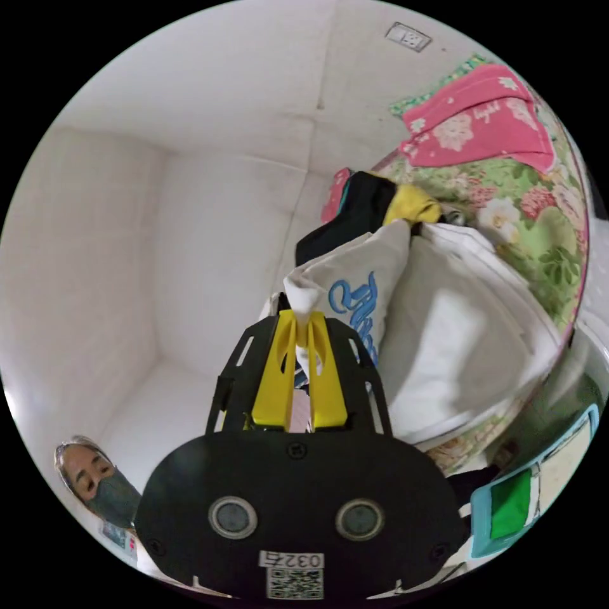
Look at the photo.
Operator: Work out how far the spot at pixel (250, 191) is from the camera's viewpoint.
1. 4.8 ft
2. 9.0 ft
Robot: 1. 4.8 ft
Operator: The spot at pixel (215, 200) is how far from the camera?
1. 4.8 ft
2. 9.7 ft
Robot: 1. 4.8 ft
Operator: Tell me the distance between the camera and the spot at pixel (291, 196).
1. 4.9 ft
2. 20.5 ft
3. 10.0 ft
Robot: 1. 4.9 ft
Operator: what's the real distance the spot at pixel (303, 184) to the spot at pixel (250, 170)
1. 1.8 ft
2. 1.0 ft
Robot: 1. 1.8 ft
